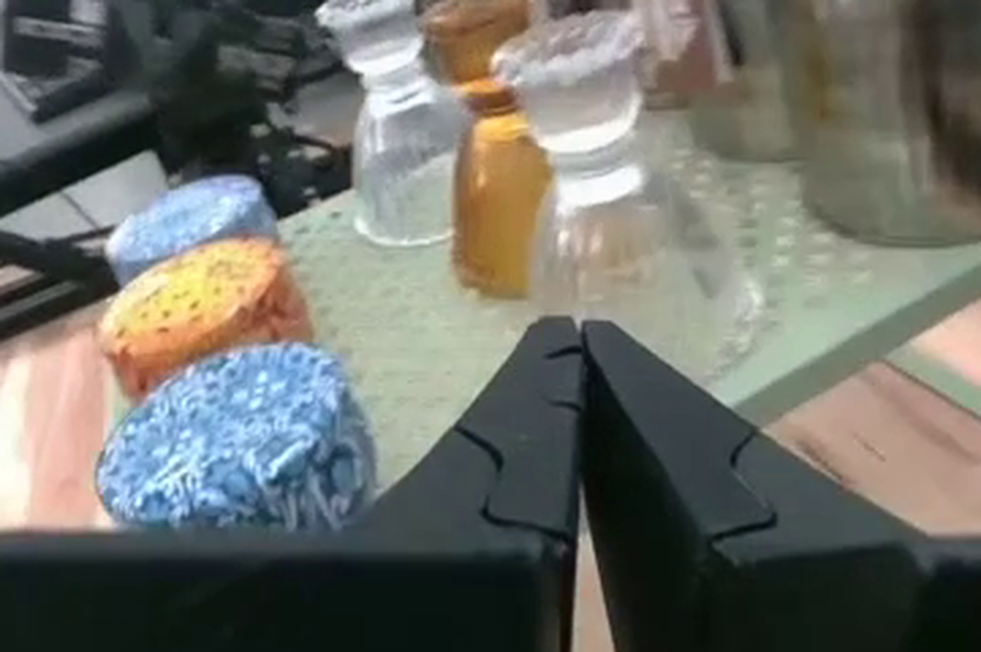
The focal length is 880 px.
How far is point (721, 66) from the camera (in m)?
0.31
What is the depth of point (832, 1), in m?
0.23
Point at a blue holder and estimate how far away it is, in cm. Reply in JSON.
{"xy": [237, 449], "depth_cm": 19.7}
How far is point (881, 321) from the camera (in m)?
0.24
